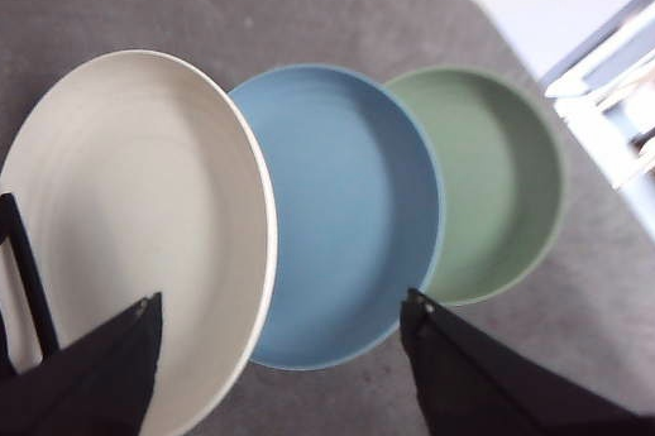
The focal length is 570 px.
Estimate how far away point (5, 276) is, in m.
0.346
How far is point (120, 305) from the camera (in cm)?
31.7
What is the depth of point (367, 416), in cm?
44.3
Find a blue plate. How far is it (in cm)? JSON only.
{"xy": [344, 205], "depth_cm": 38.4}
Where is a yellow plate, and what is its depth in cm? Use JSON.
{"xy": [137, 226], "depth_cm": 32.0}
